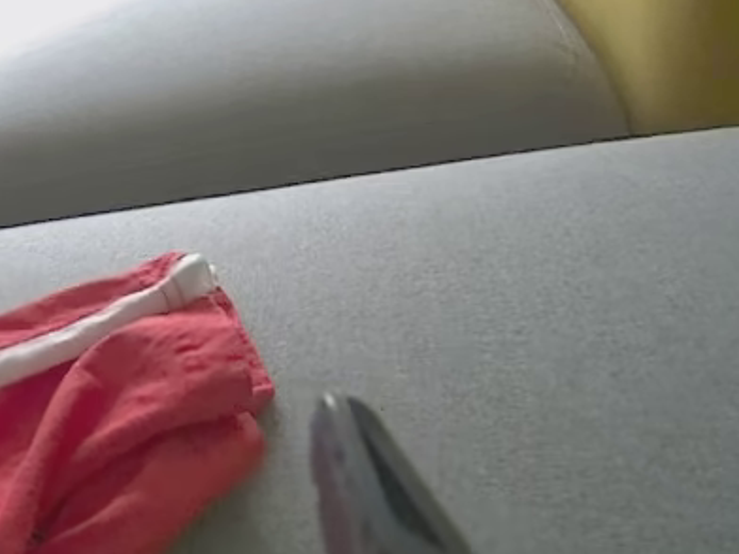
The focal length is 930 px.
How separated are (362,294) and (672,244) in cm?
10.3

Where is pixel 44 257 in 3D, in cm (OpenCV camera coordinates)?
(-14.7, -1.1, 41.0)

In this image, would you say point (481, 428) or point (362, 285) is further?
point (362, 285)

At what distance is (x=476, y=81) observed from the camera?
2.086 feet

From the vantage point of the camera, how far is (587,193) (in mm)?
402

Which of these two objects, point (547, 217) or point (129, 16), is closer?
point (547, 217)

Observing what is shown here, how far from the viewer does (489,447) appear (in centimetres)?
26.7

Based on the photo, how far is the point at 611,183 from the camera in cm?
41.1

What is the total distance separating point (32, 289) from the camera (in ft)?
1.244

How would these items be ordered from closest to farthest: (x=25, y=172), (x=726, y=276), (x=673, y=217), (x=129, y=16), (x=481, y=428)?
(x=481, y=428), (x=726, y=276), (x=673, y=217), (x=25, y=172), (x=129, y=16)

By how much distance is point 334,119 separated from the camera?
621 millimetres

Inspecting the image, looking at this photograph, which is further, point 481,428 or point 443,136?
point 443,136

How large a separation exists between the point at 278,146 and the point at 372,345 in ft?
1.083

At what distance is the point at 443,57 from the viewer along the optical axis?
2.131 feet

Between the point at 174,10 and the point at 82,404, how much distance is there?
616mm

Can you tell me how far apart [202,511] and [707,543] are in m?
0.121

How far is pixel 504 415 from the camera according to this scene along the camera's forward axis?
278 millimetres

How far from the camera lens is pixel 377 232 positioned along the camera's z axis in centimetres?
38.8

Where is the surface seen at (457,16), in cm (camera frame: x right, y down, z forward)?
(5.6, -18.1, 70.1)

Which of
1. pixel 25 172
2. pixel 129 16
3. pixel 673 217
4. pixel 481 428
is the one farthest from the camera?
pixel 129 16

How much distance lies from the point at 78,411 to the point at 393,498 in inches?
6.76

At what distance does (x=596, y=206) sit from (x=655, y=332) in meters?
0.093

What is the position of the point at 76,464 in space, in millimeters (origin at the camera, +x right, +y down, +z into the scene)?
(-75, 49, 232)
